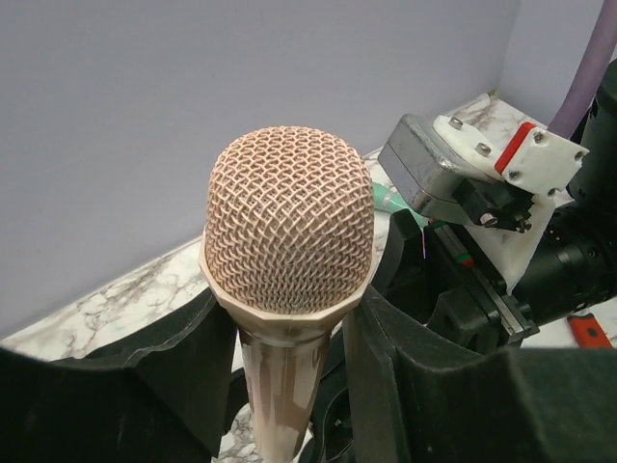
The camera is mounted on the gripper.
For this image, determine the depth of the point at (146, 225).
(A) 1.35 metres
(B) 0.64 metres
B
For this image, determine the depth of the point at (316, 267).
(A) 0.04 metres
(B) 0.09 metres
B
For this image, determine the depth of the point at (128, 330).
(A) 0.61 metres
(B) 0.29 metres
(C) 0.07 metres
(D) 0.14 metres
A
